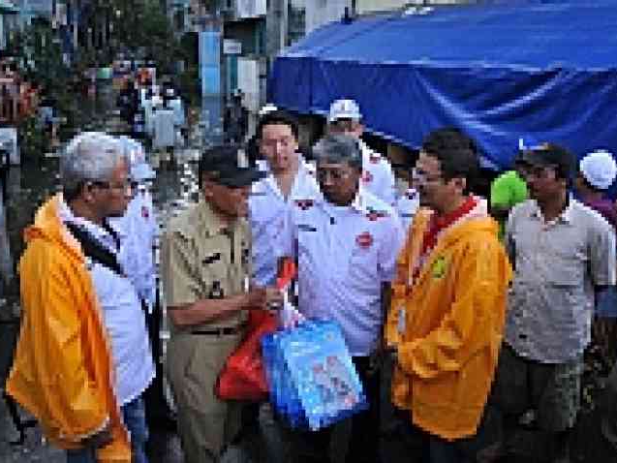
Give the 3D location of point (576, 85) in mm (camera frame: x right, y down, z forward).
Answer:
(1903, -1034, 4947)

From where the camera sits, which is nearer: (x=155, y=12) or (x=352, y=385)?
(x=352, y=385)

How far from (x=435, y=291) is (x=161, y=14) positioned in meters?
35.1

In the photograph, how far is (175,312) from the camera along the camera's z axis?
9.23ft

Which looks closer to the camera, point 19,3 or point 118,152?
point 118,152

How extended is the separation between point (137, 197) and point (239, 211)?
1410 millimetres

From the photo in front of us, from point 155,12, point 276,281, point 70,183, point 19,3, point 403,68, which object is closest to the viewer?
point 70,183

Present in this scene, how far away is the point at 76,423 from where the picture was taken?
2365 millimetres

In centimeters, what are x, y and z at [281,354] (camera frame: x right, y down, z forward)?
(-11, 49, 277)

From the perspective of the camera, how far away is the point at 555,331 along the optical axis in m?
3.42

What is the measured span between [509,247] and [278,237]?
4.00 feet

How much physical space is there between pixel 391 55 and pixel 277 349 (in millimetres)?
6803

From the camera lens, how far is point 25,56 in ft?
57.9

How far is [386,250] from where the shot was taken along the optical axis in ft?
10.4

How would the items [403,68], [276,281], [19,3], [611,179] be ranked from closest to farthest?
[276,281] → [611,179] → [403,68] → [19,3]

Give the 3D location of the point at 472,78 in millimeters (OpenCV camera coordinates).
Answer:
(1482, -1382, 6300)

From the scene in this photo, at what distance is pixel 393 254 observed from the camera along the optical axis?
10.5 feet

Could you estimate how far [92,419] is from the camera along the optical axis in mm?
2390

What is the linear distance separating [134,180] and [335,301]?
1.25 meters

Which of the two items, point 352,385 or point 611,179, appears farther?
point 611,179

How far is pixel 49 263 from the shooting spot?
2314mm

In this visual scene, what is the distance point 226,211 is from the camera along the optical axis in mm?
2886

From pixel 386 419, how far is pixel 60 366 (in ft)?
5.08
